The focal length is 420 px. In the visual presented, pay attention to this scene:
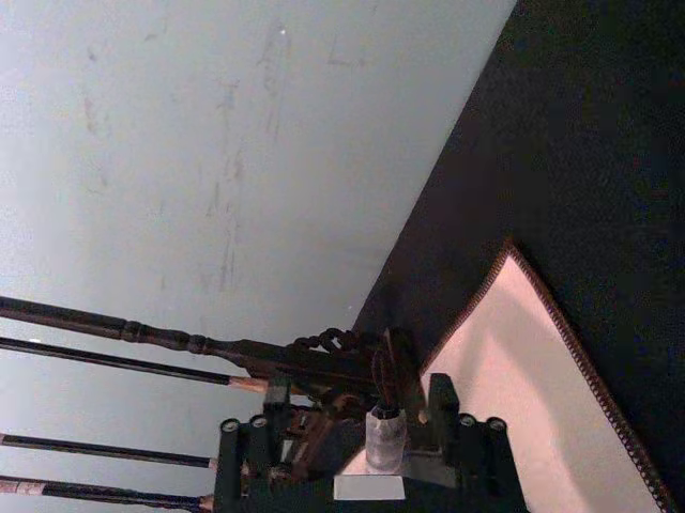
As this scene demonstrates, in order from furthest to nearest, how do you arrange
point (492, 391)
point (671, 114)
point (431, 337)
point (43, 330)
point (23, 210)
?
point (43, 330), point (23, 210), point (431, 337), point (492, 391), point (671, 114)

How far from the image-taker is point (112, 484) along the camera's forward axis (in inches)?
29.51

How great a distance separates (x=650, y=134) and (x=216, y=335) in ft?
1.515

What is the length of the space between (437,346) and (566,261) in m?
0.118

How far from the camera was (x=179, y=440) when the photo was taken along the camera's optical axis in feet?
2.190

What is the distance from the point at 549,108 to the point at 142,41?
279 mm

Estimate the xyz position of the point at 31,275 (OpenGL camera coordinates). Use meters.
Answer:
(-0.320, -0.019, -0.432)

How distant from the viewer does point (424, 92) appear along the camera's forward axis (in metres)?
0.337

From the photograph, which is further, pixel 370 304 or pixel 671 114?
pixel 370 304

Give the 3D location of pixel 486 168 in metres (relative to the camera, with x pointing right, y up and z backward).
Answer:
(0.100, 0.061, -0.287)

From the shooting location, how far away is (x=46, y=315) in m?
0.249

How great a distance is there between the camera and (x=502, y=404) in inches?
8.67

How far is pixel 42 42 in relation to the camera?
0.299m

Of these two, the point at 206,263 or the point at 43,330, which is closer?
the point at 206,263

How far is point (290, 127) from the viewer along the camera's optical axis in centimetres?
35.1

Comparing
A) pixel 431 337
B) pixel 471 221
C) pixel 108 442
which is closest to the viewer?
pixel 471 221

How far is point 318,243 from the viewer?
0.429m

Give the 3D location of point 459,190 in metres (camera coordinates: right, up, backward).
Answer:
(0.090, 0.050, -0.317)

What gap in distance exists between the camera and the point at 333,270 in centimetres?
45.4

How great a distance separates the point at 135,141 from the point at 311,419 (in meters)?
0.270

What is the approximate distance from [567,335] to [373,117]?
9.21 inches

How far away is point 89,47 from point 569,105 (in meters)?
0.323

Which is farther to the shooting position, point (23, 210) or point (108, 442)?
point (108, 442)
